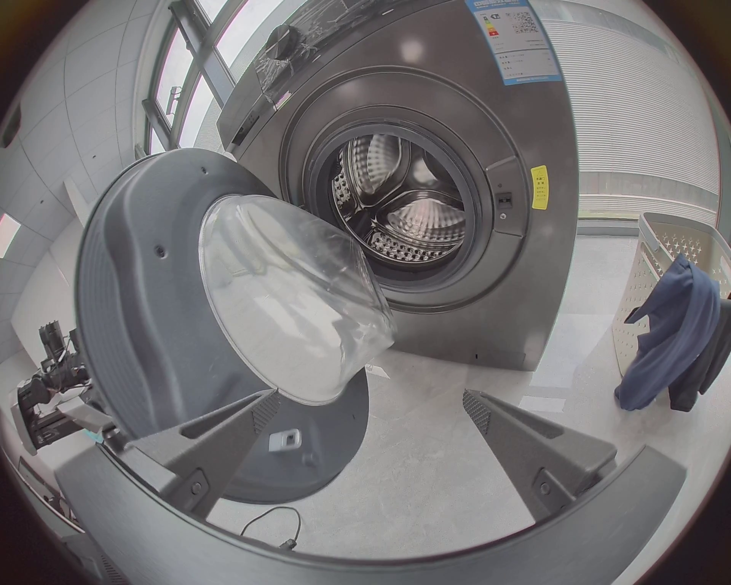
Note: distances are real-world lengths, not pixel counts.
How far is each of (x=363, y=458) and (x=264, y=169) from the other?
74.4 centimetres

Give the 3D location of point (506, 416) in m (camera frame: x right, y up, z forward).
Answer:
(0.057, -0.051, 0.062)

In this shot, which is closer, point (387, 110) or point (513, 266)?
point (387, 110)

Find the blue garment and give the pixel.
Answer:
(675, 327)

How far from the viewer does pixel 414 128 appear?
19.6 cm

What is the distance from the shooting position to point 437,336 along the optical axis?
1.549 feet

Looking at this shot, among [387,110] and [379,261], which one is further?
[379,261]

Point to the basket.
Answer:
[677,237]

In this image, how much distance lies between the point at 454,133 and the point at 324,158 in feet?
0.640

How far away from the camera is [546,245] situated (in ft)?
0.680

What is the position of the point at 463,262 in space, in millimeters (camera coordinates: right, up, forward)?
(154, 47, 292)

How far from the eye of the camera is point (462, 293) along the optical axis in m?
0.341

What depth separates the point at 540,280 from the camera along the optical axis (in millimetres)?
244

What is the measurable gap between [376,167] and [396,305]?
16.37 inches

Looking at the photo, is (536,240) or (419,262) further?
(419,262)

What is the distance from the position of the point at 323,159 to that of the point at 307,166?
0.141 ft

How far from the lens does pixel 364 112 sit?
20.5 cm

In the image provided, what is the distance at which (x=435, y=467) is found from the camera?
0.360m

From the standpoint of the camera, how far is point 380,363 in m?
0.667
